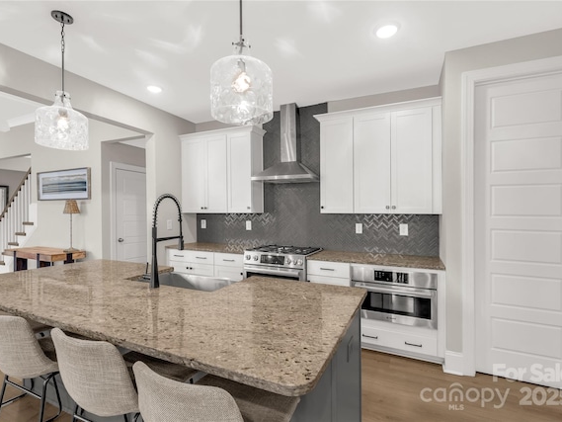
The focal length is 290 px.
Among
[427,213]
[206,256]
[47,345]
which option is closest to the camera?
[47,345]

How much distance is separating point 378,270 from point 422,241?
761 mm

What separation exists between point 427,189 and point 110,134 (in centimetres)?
432

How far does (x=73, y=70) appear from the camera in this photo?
2.81 metres

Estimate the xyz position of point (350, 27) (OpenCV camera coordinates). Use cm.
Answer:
(52, -139, 222)

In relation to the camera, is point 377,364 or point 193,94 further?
point 193,94

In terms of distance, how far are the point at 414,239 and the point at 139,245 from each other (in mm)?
4295

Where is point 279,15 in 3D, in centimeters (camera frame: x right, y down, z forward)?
(-2, -140, 209)

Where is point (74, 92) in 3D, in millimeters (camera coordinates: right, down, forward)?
(-2050, -1176, 2882)

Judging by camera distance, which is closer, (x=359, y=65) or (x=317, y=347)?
(x=317, y=347)

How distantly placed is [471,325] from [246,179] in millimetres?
2846

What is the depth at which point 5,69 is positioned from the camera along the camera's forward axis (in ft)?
7.79

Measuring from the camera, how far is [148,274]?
215 cm

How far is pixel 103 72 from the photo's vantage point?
2851 mm

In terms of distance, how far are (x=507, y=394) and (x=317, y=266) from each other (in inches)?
71.3

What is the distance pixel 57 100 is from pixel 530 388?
4216 millimetres

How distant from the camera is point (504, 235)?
245 cm

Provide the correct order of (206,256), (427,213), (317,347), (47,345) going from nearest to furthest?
(317,347), (47,345), (427,213), (206,256)

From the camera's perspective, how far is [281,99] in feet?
11.8

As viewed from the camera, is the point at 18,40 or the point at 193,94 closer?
the point at 18,40

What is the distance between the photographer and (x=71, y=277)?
2121 mm

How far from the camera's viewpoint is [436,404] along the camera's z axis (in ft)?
7.08

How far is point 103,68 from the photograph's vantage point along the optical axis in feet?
9.09
